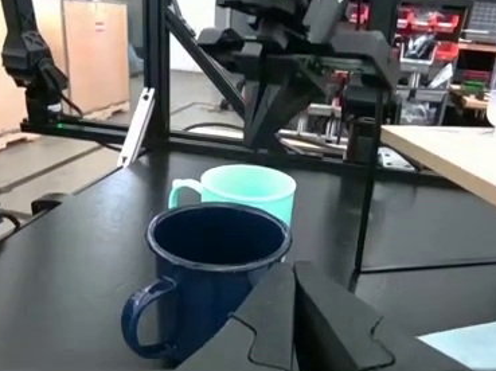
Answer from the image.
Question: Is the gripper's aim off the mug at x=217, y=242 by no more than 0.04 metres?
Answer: No.

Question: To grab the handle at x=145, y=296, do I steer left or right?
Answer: left

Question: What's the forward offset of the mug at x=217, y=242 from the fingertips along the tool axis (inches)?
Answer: 8.9

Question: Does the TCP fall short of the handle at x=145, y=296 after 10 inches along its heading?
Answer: No.

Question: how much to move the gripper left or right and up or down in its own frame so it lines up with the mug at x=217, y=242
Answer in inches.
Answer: left 1.4, down 3.9

